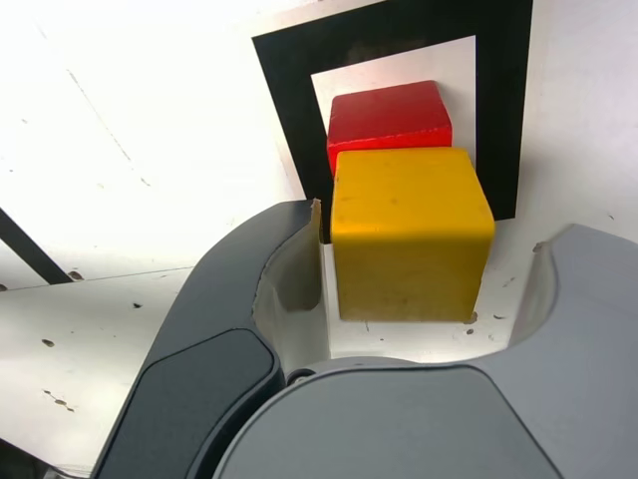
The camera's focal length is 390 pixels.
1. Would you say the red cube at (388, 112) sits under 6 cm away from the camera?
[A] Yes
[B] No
B
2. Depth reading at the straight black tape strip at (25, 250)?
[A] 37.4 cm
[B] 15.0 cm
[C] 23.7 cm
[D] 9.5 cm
C
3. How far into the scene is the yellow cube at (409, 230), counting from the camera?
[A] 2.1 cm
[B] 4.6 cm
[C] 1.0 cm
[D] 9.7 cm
D
